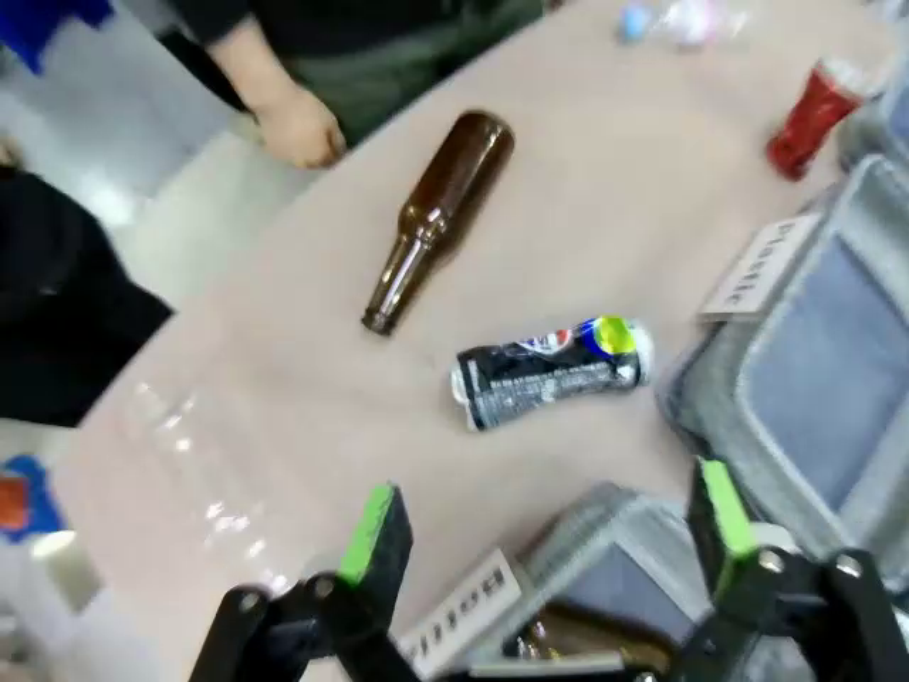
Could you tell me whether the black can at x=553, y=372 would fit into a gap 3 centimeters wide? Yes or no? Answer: No.
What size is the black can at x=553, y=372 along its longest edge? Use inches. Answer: It's 5.4 inches long.
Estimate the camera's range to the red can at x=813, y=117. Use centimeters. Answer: Close to 33.9 centimeters.
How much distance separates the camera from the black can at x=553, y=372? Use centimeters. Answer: I'd say 33.2 centimeters.
